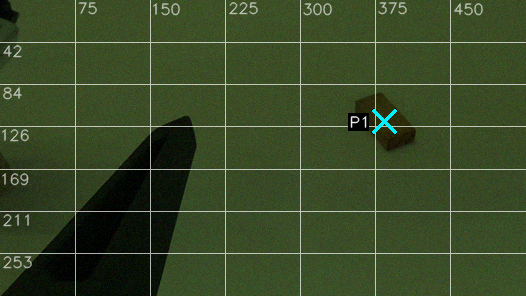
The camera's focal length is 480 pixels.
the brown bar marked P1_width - 3.3 cm
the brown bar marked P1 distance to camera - 42.9 cm
